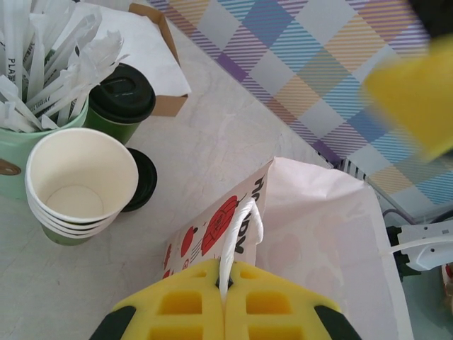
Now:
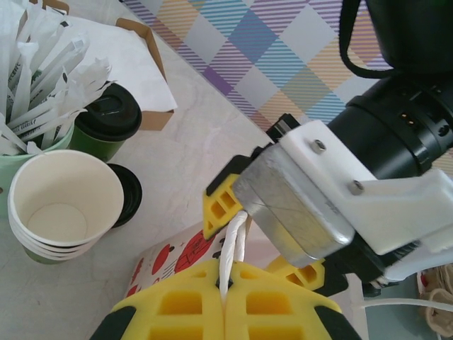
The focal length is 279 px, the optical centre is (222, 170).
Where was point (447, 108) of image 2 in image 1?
moved
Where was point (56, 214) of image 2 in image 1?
[73, 196]
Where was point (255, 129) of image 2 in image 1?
[270, 116]
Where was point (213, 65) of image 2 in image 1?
[227, 51]
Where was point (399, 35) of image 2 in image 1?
moved
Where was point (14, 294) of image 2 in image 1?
[35, 273]
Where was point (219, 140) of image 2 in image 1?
[234, 126]
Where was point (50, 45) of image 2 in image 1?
[63, 22]
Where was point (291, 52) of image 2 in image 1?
[308, 34]
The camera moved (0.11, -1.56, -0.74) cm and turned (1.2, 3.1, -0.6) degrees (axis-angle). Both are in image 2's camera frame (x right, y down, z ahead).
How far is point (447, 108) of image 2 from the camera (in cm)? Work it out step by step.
In image 1: it moved, so can't triangulate
Depth ≈ 14.0 cm
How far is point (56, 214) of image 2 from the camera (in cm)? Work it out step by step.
In image 1: (73, 196)
Lens distortion: small
Corrected for the turn = (73, 196) rotated by (-1.2, -3.1, 0.6) degrees = (52, 201)
Disparity in y = 201 − 214 = -13 px
Pixels from centre = 201 − 170 = 31 px
Depth = (focal length × move down − pixels from centre × move ahead) / disparity = (279 × (-1.56) − 31 × (-0.74)) / (-13) = (-435.24 − (-22.94)) / (-13) = -412.3 / (-13) = 31.7 cm
